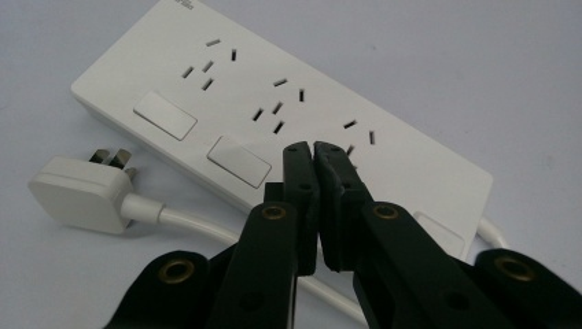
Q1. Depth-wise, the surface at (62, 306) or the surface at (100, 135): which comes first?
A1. The surface at (62, 306)

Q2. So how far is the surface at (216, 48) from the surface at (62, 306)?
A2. 14.8 cm

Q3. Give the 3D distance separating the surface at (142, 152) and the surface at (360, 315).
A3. 14.3 cm

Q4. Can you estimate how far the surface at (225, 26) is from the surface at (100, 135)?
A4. 9.3 cm

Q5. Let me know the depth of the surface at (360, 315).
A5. 14.2 cm

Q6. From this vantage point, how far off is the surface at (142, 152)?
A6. 16.5 cm

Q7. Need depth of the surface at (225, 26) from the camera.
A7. 16.8 cm

